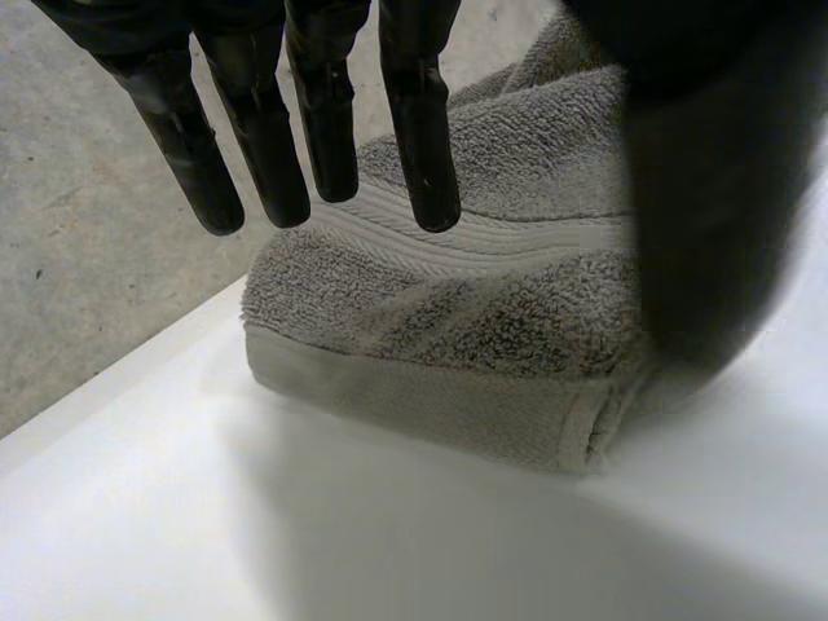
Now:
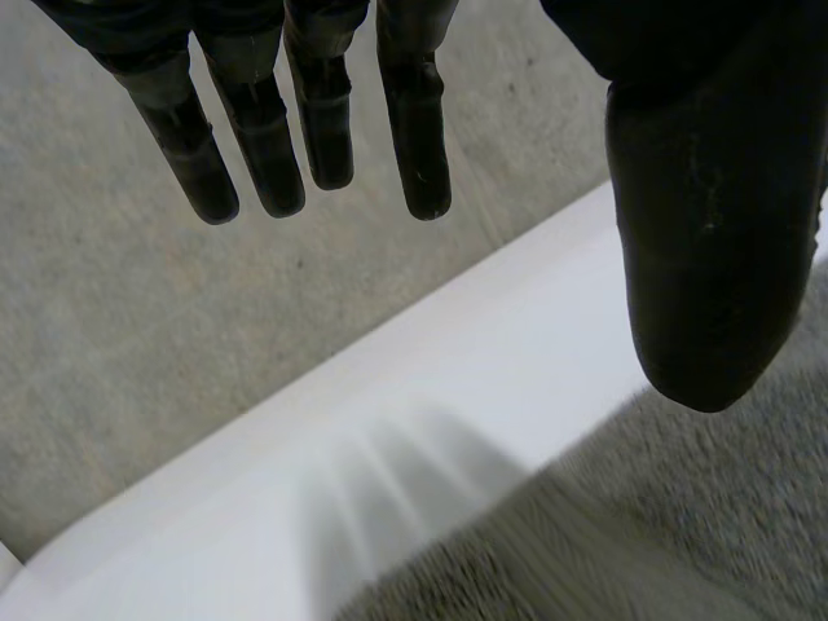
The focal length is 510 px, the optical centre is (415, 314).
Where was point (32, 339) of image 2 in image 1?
out of view
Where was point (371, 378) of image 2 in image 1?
[116, 401]
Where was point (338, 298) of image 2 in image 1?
[95, 309]
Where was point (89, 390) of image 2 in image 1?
out of view
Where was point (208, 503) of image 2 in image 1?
out of view
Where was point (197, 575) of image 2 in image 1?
out of view
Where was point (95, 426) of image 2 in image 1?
out of view
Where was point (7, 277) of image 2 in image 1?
out of view
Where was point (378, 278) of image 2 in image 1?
[145, 284]
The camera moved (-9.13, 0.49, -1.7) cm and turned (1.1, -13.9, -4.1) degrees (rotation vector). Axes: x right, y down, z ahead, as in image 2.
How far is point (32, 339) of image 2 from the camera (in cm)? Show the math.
In image 1: out of view, so can't triangulate
Depth by eye ≈ 45.1 cm
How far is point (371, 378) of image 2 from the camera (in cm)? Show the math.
In image 1: (116, 401)
Lens distortion: small
Without the rotation = (116, 401) rotated by (-1.1, 13.9, 4.1) degrees = (258, 386)
Disparity in x = 258 - 371 = -113 px
Pixels from centre = 258 - 415 = -157 px
Depth = (focal length * move right - pixels from centre * move ahead) / disparity = (510 * (-9.13) - (-157) * (-1.7)) / (-113) = (-4656.3 - 266.9) / (-113) = -4923.2 / (-113) = 43.6 cm
